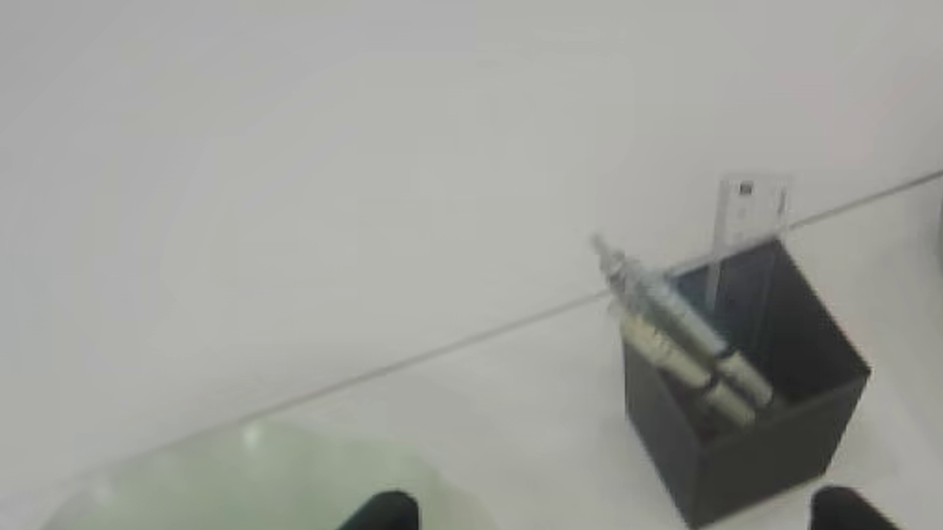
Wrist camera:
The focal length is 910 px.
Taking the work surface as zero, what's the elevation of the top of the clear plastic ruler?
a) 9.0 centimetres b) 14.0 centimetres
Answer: b)
